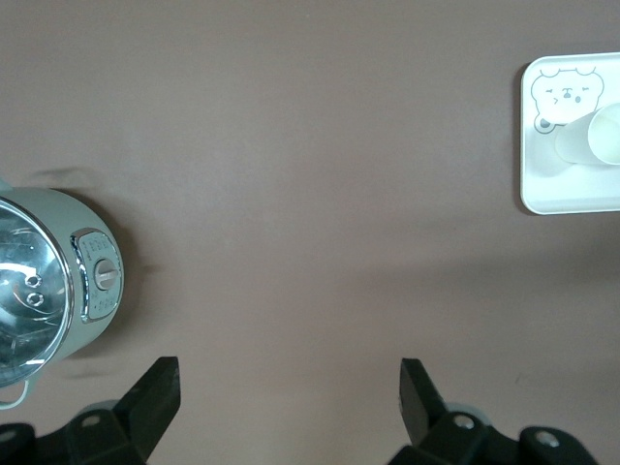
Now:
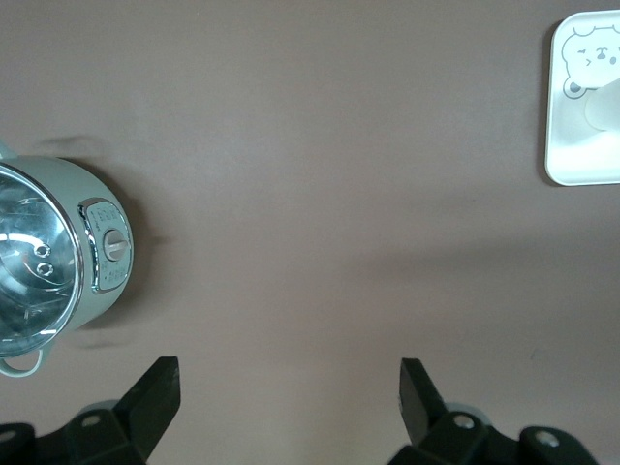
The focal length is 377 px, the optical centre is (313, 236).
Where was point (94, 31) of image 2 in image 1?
[91, 69]
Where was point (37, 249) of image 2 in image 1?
[28, 279]
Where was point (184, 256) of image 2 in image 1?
[174, 284]
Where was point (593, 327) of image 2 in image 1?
[574, 351]
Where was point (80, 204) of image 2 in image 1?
[73, 235]
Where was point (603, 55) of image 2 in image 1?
[568, 94]
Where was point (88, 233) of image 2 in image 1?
[79, 263]
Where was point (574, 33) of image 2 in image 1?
[541, 74]
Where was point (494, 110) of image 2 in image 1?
[471, 144]
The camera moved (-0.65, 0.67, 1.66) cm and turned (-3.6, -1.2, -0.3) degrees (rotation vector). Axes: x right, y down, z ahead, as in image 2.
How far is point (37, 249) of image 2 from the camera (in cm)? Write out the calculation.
Same point in image 1: (28, 279)
Lens distortion: small
Corrected for the turn = (28, 279) rotated by (3.6, 1.2, 0.3) degrees = (41, 253)
Shift in x = 41 - 37 = 4 px, too small to triangulate
Estimated depth: about 51.7 cm
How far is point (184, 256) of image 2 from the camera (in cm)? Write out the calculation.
Same point in image 1: (174, 284)
Lens distortion: small
Corrected for the turn = (174, 284) rotated by (3.6, 1.2, 0.3) degrees = (184, 259)
Shift in y = 259 - 256 = 3 px, too small to triangulate
Estimated depth: about 56.6 cm
